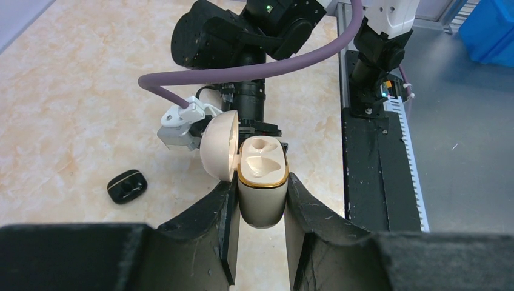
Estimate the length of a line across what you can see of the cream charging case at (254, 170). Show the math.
True size ≈ 5.1 cm
Opposite edges: (213, 118), (284, 208)
Apparent size = √((284 − 213)² + (208 − 118)²) = 115 px
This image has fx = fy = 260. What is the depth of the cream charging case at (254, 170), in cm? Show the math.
Depth = focal length × true size / apparent size = 260 × 5.1 / 115 = 11.5 cm
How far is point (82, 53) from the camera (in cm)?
55.3
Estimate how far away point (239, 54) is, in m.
0.293
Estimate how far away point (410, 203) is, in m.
0.429
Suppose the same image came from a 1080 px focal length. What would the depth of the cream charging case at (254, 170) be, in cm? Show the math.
Depth = focal length × true size / apparent size = 1080 × 5.1 / 115 = 47.9 cm
